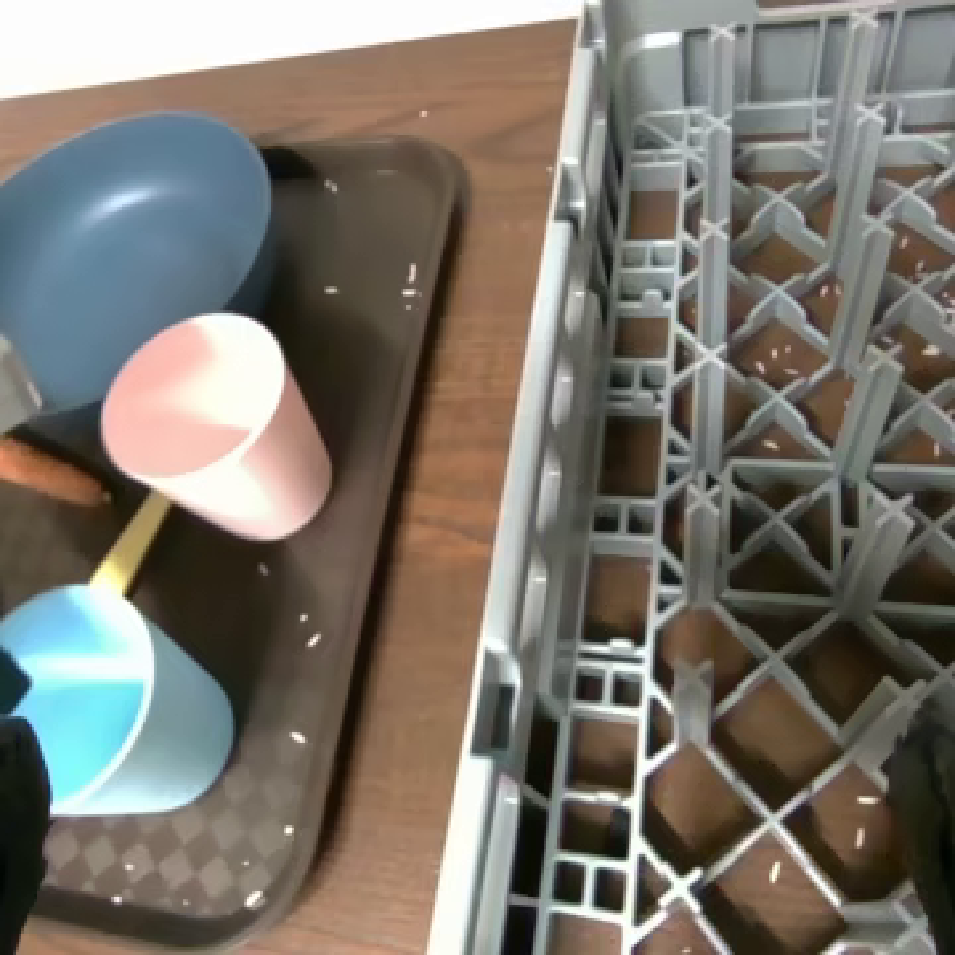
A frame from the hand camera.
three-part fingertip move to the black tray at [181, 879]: Left: 4.2 inches; down: 8.2 inches; forward: 6.4 inches
